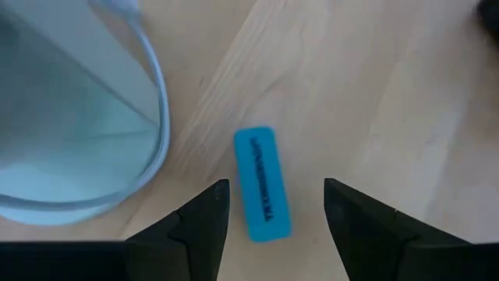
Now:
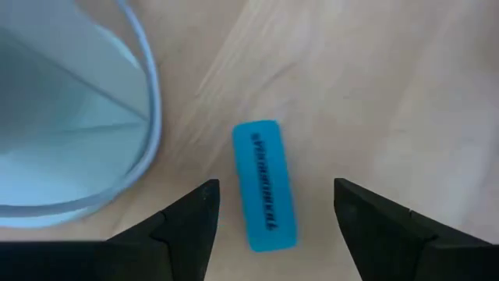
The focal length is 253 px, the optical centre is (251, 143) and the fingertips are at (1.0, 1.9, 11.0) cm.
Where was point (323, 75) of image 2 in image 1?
[312, 86]
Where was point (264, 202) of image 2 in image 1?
[262, 197]
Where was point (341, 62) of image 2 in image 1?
[326, 75]
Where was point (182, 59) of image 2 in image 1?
[187, 74]
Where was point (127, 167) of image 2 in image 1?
[140, 169]
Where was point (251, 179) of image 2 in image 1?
[250, 178]
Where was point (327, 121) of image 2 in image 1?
[315, 126]
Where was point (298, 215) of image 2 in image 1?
[291, 209]
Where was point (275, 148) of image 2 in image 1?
[270, 151]
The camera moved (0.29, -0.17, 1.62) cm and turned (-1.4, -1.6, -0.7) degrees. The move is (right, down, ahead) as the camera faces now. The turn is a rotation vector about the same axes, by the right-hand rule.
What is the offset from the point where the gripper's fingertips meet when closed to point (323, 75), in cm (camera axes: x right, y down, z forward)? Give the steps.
Same point in image 1: (312, 86)
Lens distortion: small
Corrected for the turn = (312, 86) rotated by (1.4, 1.6, 0.7) degrees = (321, 80)
Disparity in y = 80 − 75 = 5 px, too small to triangulate
Estimated depth ≈ 12.3 cm
Right of the camera = (x − centre x) × depth / focal length = (323 − 251) × 12.3 / 253 = 3.5 cm
Down from the camera = (y − centre y) × depth / focal length = (75 − 143) × 12.3 / 253 = -3.3 cm
From the fingertips = (right, down, depth) − fingertips = (3.5, -3.3, 12.3) − (1.0, 1.9, 11.0) = (2.5, -5.2, 1.3) cm
Between the fingers? no
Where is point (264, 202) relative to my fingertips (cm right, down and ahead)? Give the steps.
Same point in image 1: (262, 197)
Lens distortion: small
Corrected for the turn = (262, 197) rotated by (1.4, 1.6, 0.7) degrees = (268, 191)
Disparity in y = 191 − 202 = -11 px
Pixels from centre = 191 − 143 = 48 px
Depth = (focal length × move down − pixels from centre × move ahead) / disparity = (253 × (-0.17) − 48 × 1.62) / (-11) = (-43.01 − 77.76) / (-11) = -120.77 / (-11) = 11.0 cm
Right of the camera = (x − centre x) × depth / focal length = (264 − 251) × 11.0 / 253 = 0.6 cm
Down from the camera = (y − centre y) × depth / focal length = (202 − 143) × 11.0 / 253 = 2.6 cm
From the fingertips = (right, down, depth) − fingertips = (0.6, 2.6, 11.0) − (1.0, 1.9, 11.0) = (-0.4, 0.7, 0.0) cm
Between the fingers? yes
